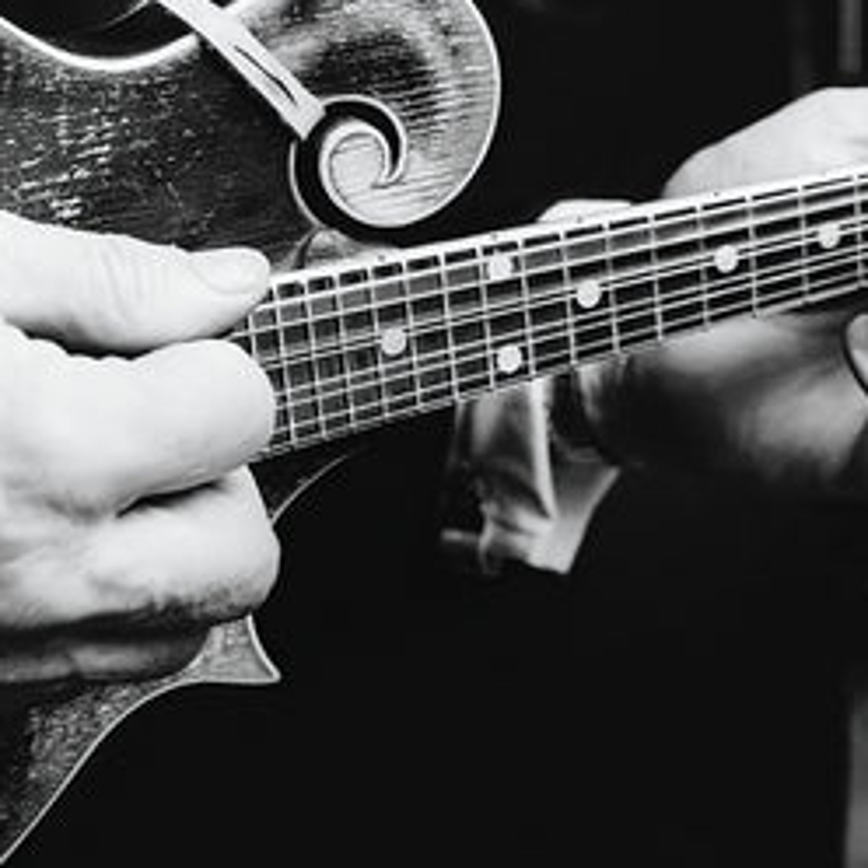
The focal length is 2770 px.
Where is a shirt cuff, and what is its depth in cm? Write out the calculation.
Pixel: (519, 484)
Opposite edges: (509, 390), (537, 568)
Size in the image = √((537 - 509)² + (568 - 390)²) = 180 px
Physical size ≈ 6.0 cm
Depth = focal length · physical size / size in the image = 2770 · 6.0 / 180 = 92.3 cm
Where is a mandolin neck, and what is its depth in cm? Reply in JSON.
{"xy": [652, 274], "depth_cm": 75.9}
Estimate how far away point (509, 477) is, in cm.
91.5
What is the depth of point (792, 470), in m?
0.883
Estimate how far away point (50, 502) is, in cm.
64.3
